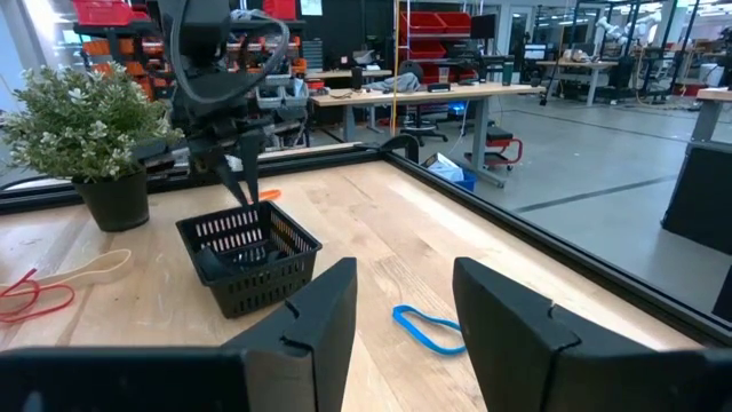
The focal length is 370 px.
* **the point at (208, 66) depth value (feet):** 1.3
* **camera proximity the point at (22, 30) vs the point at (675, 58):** point at (22, 30)
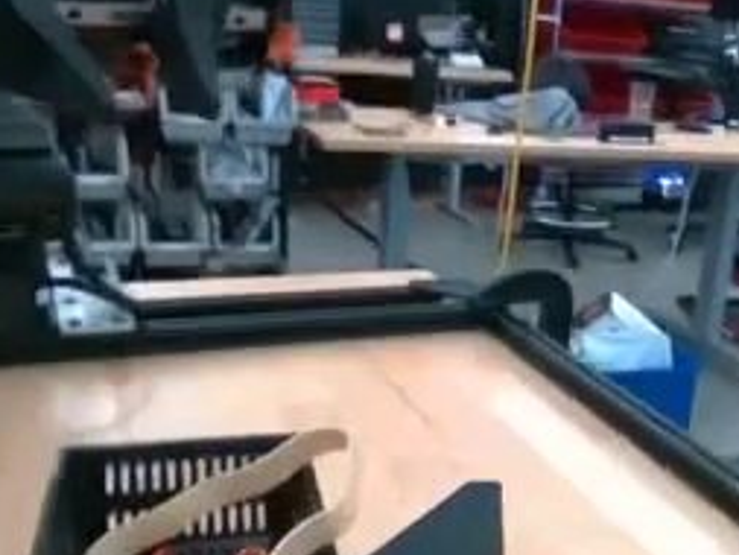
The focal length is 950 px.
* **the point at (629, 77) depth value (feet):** 10.4
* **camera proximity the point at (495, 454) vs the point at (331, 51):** point at (495, 454)
